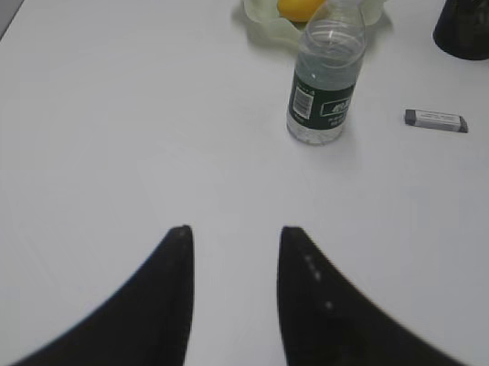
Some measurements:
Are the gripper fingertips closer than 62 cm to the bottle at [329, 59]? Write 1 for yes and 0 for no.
1

